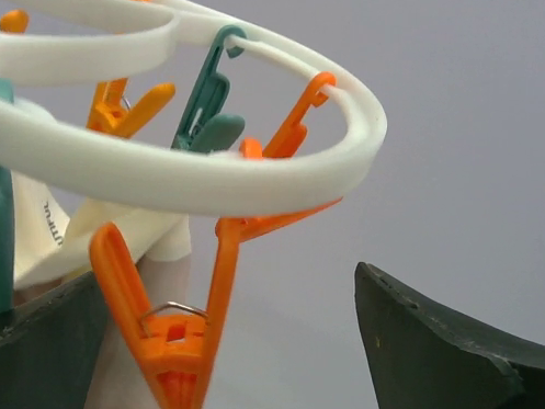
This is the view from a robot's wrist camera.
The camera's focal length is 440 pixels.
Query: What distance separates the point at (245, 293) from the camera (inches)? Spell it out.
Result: Seventeen inches
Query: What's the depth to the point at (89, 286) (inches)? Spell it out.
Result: Five inches
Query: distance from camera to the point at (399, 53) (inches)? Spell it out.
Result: Fourteen inches
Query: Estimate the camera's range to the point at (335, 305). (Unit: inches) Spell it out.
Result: Seventeen inches
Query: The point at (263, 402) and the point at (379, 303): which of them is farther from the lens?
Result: The point at (263, 402)
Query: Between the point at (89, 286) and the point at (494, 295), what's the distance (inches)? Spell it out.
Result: Fifteen inches
